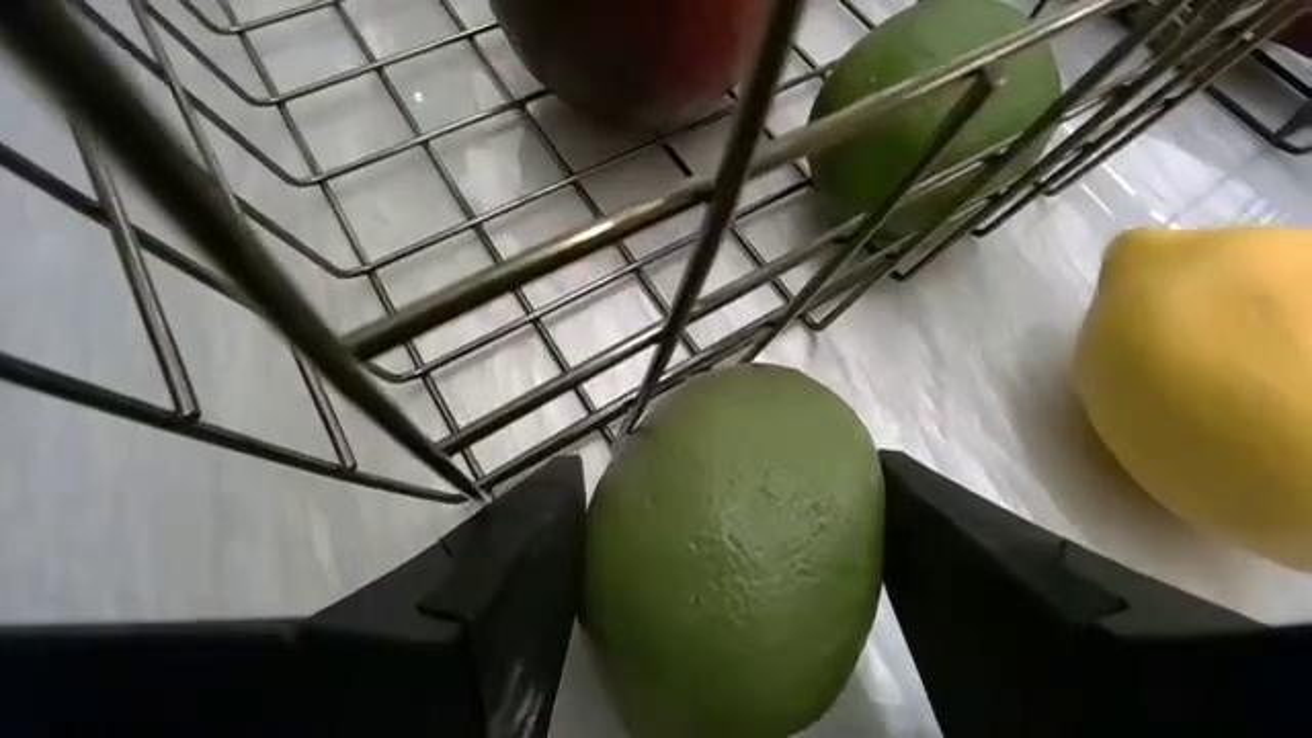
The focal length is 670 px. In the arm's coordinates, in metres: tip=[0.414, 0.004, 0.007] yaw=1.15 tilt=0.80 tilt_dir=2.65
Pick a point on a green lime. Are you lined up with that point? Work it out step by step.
Green lime: pixel (732, 542)
Going straight down, the gripper lands at: (731, 486)
Offset right in the picture ≈ -0.003 m
Offset up in the picture ≈ -0.012 m
Picture right, in the arm's axes = (cos(yaw), sin(yaw)) = (cos(1.15), sin(1.15)) = (0.408, 0.913)
Picture up, in the arm's axes = (-sin(yaw), cos(yaw)) = (-0.913, 0.408)
Move = offset right · picture right + offset up · picture up = -0.003 · (0.408, 0.913) + (-0.012) · (-0.913, 0.408) = (0.010, -0.008) m
Goal = tip + move = (0.414, 0.004) + (0.010, -0.008) = (0.424, -0.004) m
Length of the move = √(0.010² + (-0.008)²) = 0.013 m
Lined up (within 0.02 m)? 0.013 < 0.02, so yes
